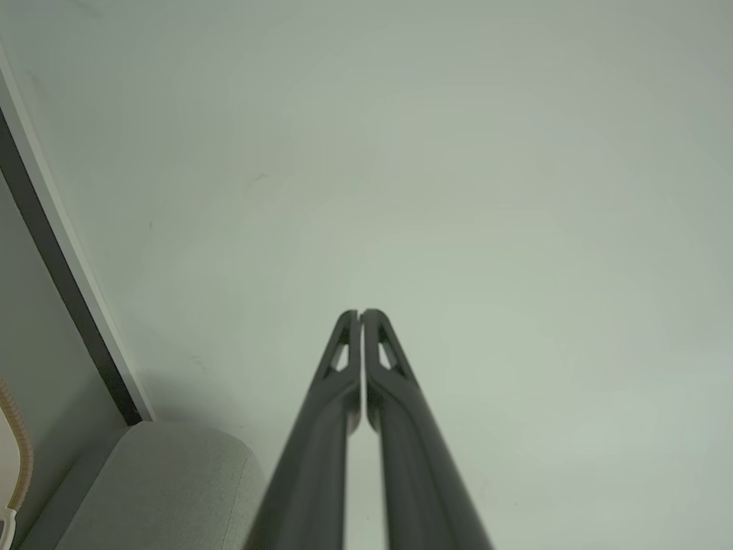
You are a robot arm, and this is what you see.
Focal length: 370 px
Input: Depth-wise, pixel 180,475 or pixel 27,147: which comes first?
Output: pixel 27,147
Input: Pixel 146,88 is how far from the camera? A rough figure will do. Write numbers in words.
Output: forty-six centimetres
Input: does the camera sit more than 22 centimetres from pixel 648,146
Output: yes
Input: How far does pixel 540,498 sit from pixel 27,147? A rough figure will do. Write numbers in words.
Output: one hundred thirty-one centimetres
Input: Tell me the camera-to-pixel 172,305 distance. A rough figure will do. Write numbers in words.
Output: sixty-three centimetres
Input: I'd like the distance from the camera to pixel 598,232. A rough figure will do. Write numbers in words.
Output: fifty-eight centimetres
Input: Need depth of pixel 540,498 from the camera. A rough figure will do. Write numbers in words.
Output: ninety-seven centimetres
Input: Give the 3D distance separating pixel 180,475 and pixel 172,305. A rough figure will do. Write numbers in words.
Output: twenty-eight centimetres
